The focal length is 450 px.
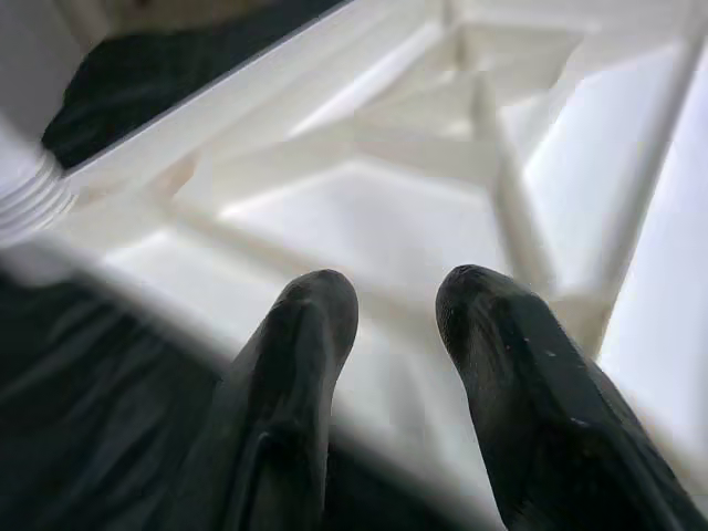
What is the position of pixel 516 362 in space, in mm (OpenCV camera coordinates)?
(23, 14, 65)

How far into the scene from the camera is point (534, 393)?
0.199 feet

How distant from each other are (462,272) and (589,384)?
0.037 meters

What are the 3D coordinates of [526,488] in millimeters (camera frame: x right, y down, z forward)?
(24, 31, 62)

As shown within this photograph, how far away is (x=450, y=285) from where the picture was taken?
92mm

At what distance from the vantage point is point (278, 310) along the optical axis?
0.075 metres

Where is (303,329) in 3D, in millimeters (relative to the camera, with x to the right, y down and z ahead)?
(-8, 10, 71)

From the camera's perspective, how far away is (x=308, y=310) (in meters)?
0.075

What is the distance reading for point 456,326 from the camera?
85mm

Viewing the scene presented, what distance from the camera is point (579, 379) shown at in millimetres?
60

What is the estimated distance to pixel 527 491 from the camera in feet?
0.202

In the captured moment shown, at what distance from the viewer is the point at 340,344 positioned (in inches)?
3.37

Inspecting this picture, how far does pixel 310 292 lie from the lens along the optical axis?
0.081 m
